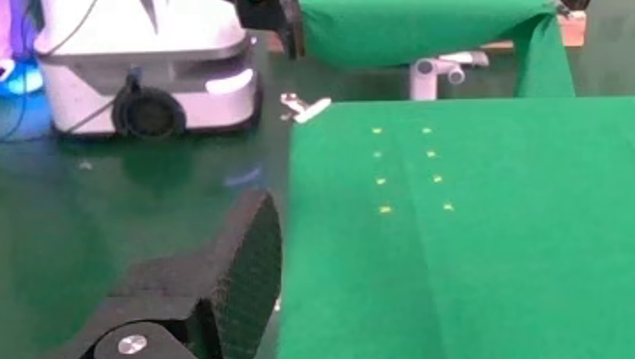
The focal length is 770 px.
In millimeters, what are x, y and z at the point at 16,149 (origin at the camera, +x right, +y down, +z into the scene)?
(-690, -72, 1989)

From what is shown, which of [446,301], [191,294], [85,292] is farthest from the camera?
[85,292]

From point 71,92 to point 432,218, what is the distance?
1.22 metres

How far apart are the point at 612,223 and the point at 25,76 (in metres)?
1.81

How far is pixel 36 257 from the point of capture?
1646 mm

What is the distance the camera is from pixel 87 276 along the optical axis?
158.2 centimetres

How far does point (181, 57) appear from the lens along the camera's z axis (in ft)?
6.07

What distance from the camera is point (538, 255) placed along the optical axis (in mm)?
790

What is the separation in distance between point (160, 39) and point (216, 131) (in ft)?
0.84

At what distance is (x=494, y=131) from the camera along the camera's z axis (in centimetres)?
99.8

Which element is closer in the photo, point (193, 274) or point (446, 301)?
point (193, 274)

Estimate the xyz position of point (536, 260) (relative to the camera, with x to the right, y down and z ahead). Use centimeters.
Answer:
(22.9, 8.6, 78.4)

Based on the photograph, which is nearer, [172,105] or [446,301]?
[446,301]

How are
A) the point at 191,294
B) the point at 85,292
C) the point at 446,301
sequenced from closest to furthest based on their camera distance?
the point at 191,294, the point at 446,301, the point at 85,292

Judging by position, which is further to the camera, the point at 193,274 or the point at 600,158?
the point at 600,158

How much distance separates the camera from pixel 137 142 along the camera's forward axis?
1.97 m

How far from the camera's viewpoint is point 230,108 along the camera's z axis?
6.361 feet

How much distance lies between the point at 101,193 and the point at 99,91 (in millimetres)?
239

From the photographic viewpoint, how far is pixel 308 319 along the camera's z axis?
29.42 inches

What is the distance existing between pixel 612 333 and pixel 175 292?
653 mm

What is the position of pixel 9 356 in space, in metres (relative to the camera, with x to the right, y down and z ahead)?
(-0.506, 0.298, 1.434)

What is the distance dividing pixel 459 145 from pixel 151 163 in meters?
1.06

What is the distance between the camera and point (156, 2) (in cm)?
189.5
